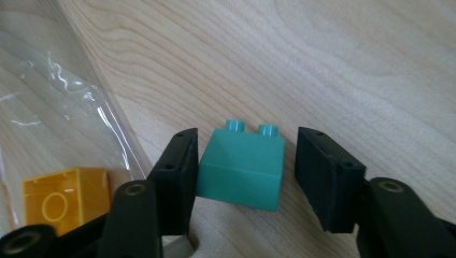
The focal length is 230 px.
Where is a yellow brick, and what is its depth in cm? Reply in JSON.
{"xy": [65, 198], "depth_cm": 10.8}
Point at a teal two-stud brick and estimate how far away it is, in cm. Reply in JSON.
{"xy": [240, 172], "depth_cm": 8.7}
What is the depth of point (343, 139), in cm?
11.2
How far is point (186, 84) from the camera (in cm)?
13.0
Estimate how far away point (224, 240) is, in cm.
11.6
